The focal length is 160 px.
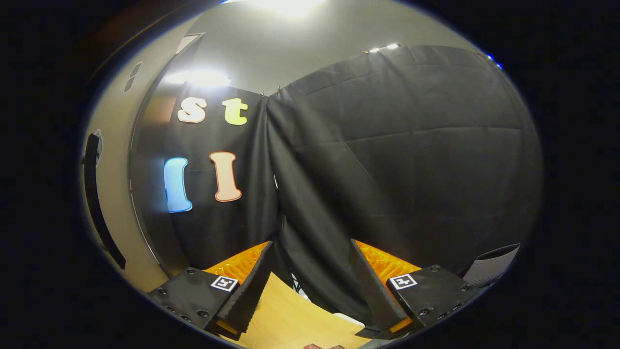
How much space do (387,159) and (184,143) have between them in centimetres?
96.6

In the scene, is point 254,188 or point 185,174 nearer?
point 185,174

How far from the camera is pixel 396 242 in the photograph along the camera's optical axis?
514 mm

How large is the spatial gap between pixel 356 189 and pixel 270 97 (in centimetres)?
105.0

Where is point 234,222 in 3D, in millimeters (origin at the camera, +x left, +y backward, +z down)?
(438, -776, 292)

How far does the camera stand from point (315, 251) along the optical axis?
30.47 inches

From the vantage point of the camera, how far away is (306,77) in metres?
0.787

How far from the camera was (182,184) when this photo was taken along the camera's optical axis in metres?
0.558

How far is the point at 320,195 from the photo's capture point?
0.764 metres

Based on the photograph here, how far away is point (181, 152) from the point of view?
57.2 centimetres

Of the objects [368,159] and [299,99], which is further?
[299,99]

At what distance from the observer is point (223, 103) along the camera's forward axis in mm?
807

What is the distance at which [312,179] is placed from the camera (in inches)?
31.28

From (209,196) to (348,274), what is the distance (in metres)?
0.840

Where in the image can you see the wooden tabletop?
(290,324)

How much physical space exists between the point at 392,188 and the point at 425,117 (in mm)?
347

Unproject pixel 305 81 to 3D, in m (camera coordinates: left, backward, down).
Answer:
(0.028, -0.792, -0.688)

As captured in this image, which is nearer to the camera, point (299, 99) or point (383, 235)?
point (383, 235)
